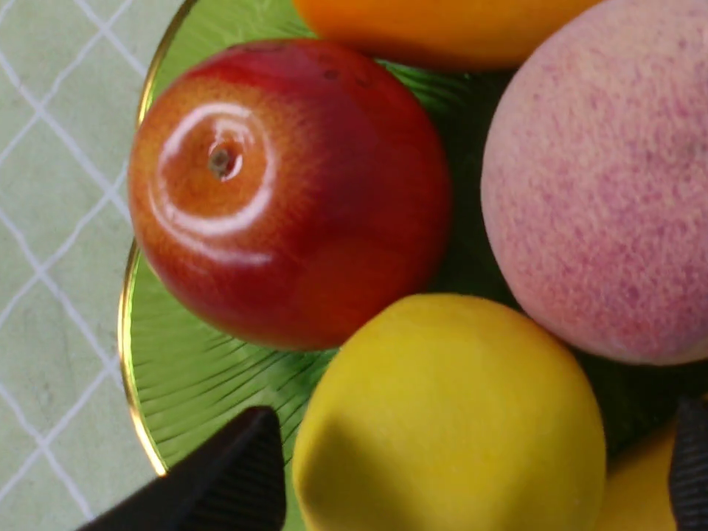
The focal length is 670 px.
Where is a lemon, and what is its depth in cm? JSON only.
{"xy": [450, 443], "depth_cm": 11.4}
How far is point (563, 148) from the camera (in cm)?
12.3
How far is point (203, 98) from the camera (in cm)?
15.0
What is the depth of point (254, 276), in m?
0.146
